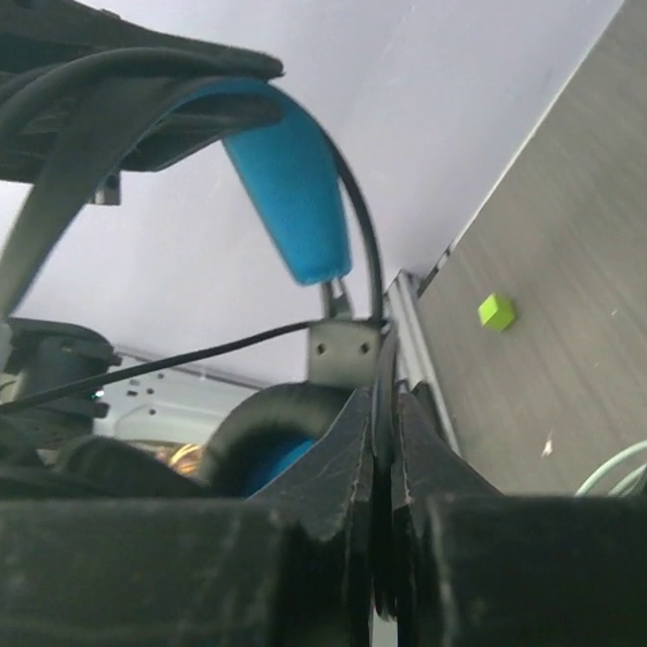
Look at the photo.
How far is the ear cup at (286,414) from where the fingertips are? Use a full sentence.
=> Measured at the fingertips, my distance to the ear cup at (286,414) is 0.119 m.
